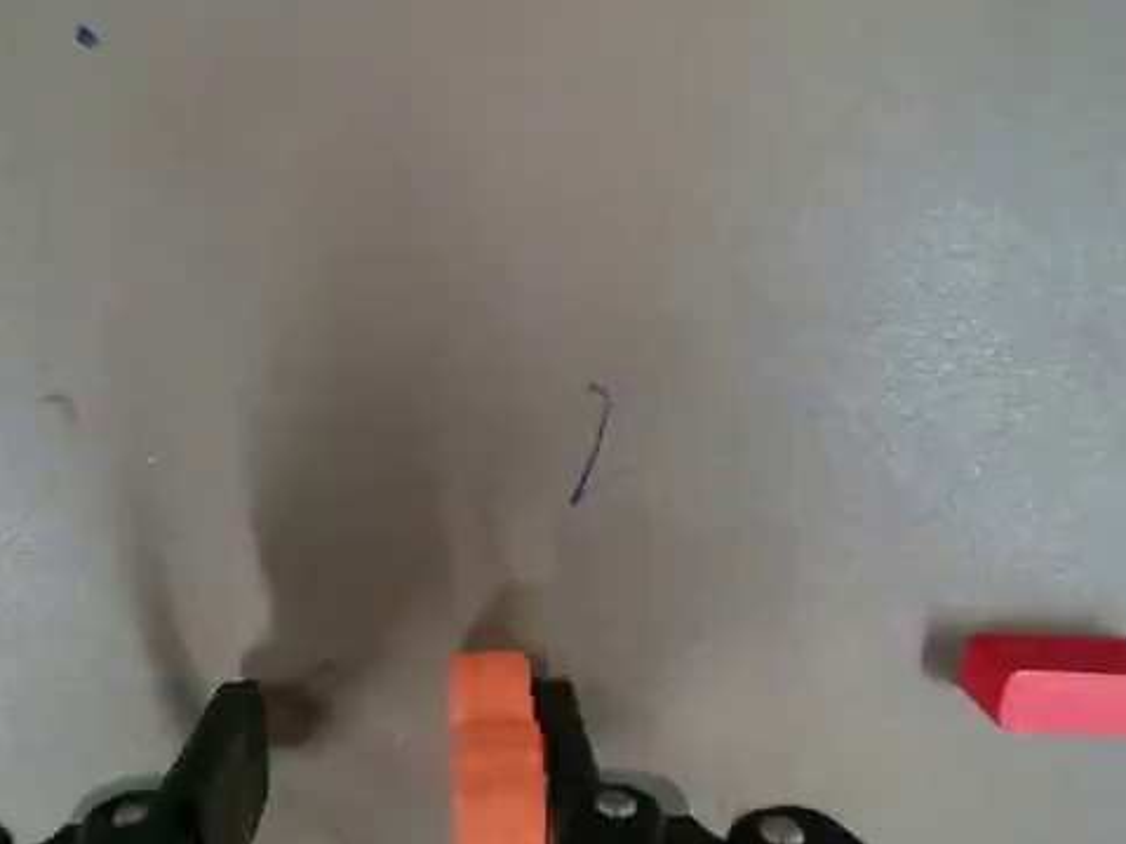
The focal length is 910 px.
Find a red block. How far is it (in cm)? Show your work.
Location: (1042, 682)
Opposite edges: (1074, 735), (1076, 639)
Size in the image = √((1076 - 1074)² + (735 - 639)²) = 96 px
Actual size ≈ 1.6 cm
Depth = focal length · actual size / size in the image = 910 · 1.6 / 96 = 15.2 cm
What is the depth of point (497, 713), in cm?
14.3
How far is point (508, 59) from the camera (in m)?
0.133
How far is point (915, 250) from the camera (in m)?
0.140
